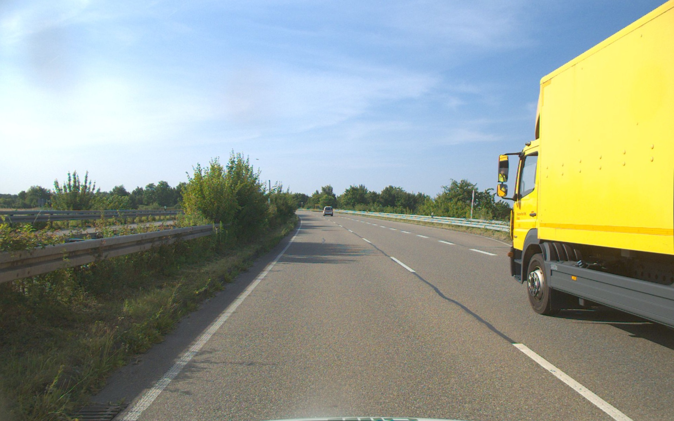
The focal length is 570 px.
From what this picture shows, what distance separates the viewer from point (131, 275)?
31.0ft

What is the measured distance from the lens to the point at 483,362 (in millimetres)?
5704

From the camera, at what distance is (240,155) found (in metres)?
22.9

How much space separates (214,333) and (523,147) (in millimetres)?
5331

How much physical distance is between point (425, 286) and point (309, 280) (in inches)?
102

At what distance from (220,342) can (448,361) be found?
257 cm

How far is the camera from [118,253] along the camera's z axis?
876 cm

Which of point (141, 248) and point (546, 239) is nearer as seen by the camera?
point (546, 239)

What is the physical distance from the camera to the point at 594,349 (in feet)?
20.3

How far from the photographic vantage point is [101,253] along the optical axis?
316 inches

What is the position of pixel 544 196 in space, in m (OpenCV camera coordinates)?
(3.05, -0.15, 8.58)

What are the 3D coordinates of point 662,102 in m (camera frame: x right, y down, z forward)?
(3.00, -0.93, 5.32)

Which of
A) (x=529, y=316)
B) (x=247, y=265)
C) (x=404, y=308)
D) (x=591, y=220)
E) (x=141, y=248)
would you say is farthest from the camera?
(x=247, y=265)

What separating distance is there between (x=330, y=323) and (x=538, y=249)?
3.51 m

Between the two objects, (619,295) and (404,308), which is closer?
(619,295)

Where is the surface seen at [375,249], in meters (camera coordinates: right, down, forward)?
(1.21, 1.51, 20.87)

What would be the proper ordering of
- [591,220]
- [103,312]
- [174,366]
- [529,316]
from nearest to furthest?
[174,366]
[591,220]
[103,312]
[529,316]

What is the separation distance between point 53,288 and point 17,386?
270 cm

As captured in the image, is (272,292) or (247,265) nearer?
(272,292)

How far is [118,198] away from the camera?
51452 millimetres

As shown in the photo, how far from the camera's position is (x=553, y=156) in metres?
8.61

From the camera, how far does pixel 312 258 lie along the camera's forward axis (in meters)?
17.1

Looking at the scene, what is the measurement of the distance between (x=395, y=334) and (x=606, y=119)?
3423mm
